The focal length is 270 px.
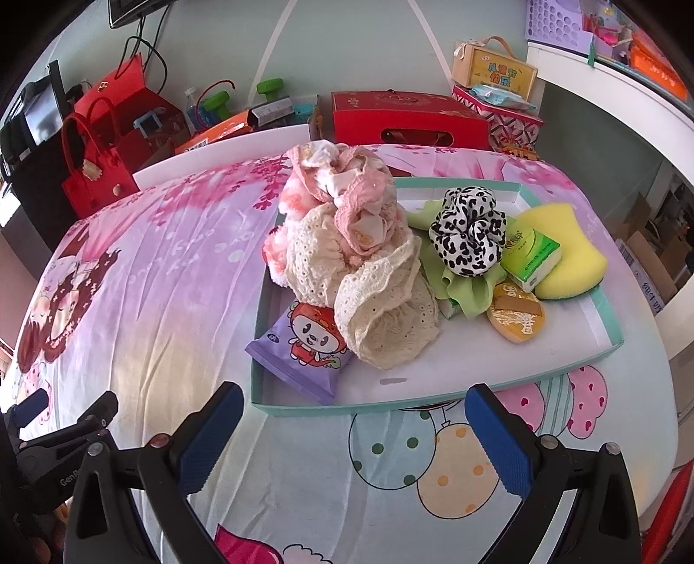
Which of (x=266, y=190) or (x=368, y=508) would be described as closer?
(x=368, y=508)

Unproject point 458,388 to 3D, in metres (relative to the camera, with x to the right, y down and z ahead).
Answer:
(0.073, 0.056, 0.166)

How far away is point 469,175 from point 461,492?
0.38 m

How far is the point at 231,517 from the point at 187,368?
122mm

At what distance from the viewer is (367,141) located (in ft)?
1.47

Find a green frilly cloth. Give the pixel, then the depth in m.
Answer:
(459, 290), 0.170 m

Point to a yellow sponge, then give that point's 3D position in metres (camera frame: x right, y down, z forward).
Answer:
(572, 256), at (0.188, -0.042, 0.167)

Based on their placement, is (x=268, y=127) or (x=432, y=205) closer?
(x=432, y=205)

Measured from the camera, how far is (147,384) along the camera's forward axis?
174 mm

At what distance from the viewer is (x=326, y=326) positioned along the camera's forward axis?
0.17 metres

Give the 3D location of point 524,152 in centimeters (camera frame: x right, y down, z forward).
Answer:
(41.6, -37.0, 46.5)

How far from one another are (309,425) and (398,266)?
0.378 ft

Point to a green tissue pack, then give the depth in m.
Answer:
[531, 256], 0.170 m

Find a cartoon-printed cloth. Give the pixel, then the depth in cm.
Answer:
(152, 277), 24.4 cm

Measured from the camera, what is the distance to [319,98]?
567mm

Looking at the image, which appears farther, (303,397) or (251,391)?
(303,397)

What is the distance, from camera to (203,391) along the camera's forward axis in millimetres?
175

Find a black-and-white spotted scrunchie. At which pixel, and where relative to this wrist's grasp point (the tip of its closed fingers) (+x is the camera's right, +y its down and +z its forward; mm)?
(469, 231), offset (78, -86, 33)

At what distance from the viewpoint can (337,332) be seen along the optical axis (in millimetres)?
171

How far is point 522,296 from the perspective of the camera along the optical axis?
0.601ft

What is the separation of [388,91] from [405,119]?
0.779 ft

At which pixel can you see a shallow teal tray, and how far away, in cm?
[448,368], 17.5 cm

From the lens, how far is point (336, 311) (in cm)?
15.3
